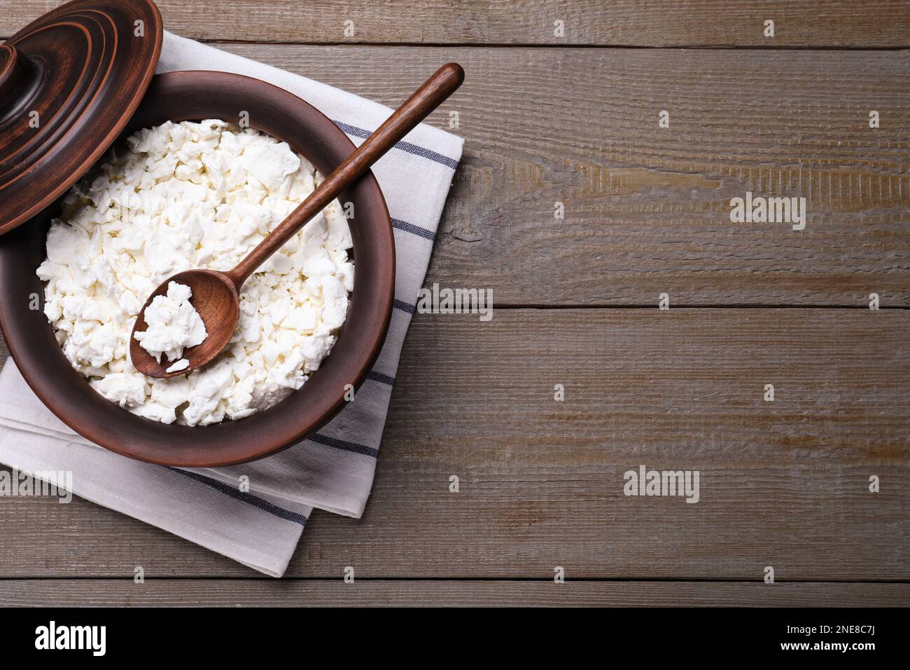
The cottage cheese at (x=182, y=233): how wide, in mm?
I'd estimate 148 millimeters.

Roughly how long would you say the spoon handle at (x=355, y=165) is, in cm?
My estimate is 14.4 centimeters.

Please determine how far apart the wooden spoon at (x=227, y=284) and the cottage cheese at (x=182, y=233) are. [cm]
3.5 centimeters or so.

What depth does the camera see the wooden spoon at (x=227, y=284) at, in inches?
Approximately 16.8 inches.

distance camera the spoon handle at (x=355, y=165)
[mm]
Its depth is about 425 millimeters.

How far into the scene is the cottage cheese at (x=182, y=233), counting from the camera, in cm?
43.6 centimeters from the camera.

